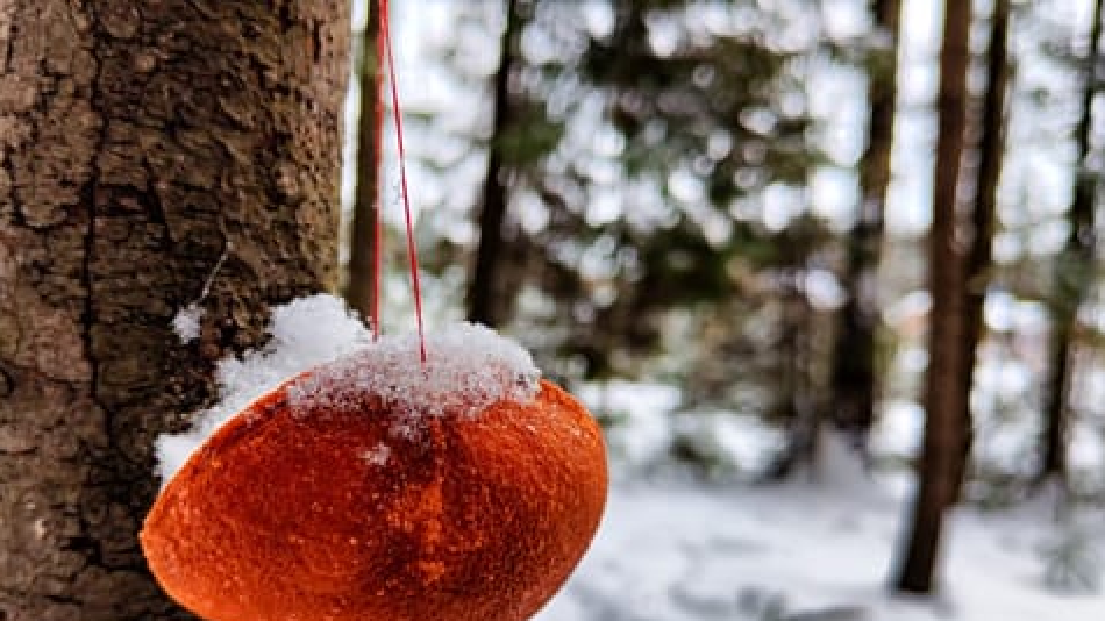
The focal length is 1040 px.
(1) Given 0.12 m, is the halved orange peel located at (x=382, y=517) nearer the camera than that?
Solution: No
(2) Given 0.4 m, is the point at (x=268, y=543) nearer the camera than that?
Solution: Yes
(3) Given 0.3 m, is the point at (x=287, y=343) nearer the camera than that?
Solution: Yes
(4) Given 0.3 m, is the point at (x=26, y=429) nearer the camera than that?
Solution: Yes
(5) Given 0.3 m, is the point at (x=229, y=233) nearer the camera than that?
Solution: Yes
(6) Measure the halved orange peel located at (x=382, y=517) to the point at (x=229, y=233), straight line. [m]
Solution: 0.07
